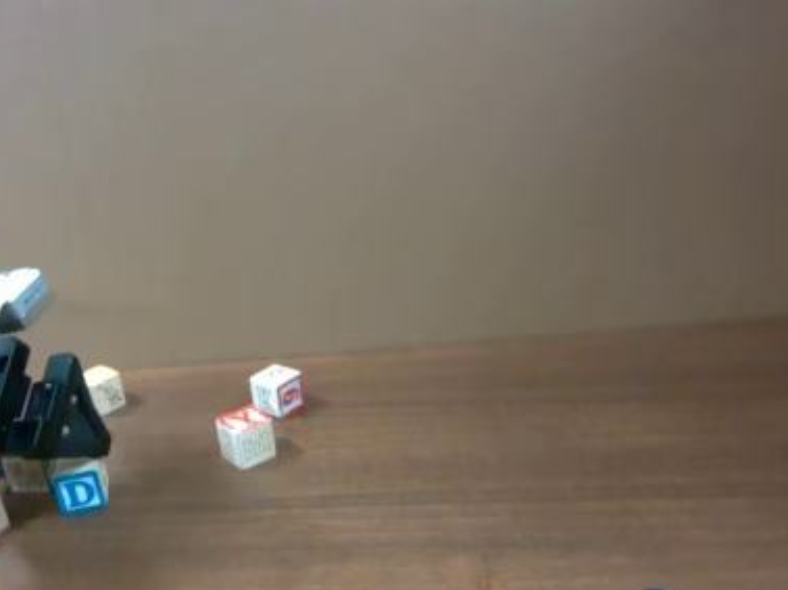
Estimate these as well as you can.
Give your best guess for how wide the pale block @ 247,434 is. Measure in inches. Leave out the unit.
1.5
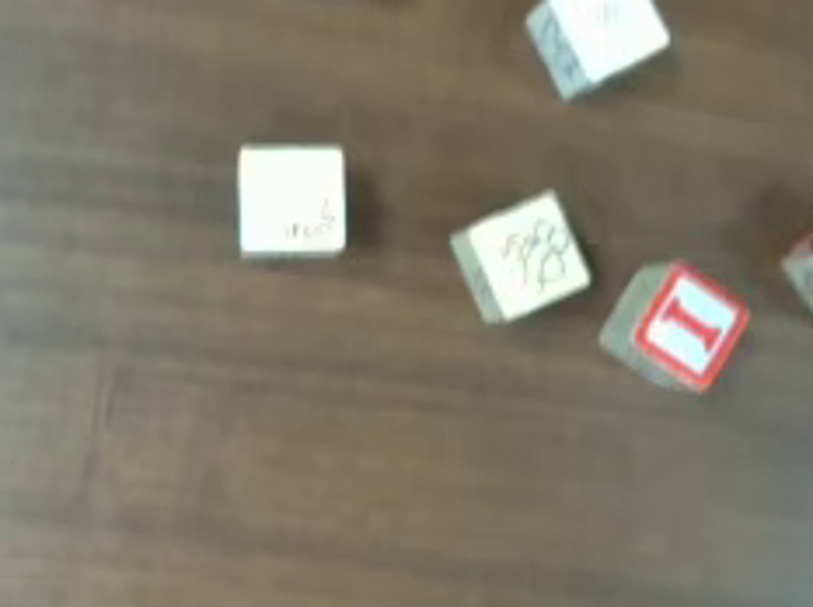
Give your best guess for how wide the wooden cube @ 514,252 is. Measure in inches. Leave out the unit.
1.4
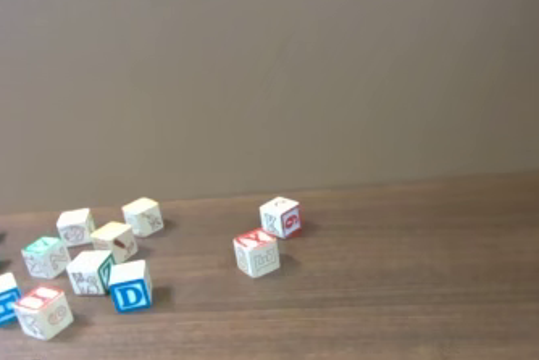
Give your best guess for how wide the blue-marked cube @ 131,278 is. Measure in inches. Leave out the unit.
1.4
